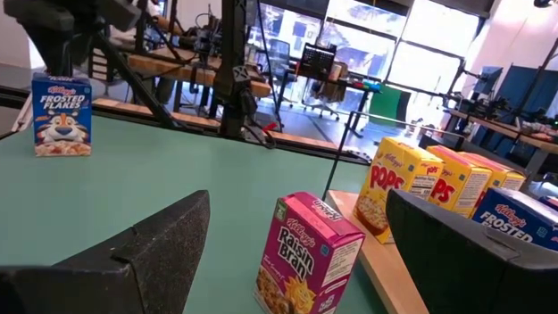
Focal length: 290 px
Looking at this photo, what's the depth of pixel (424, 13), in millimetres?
3842 millimetres
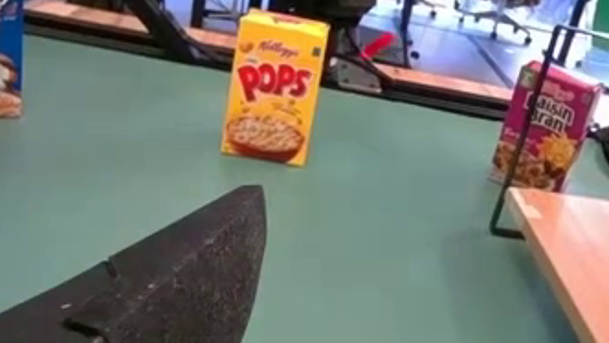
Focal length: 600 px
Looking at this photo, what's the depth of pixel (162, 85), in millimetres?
728 millimetres
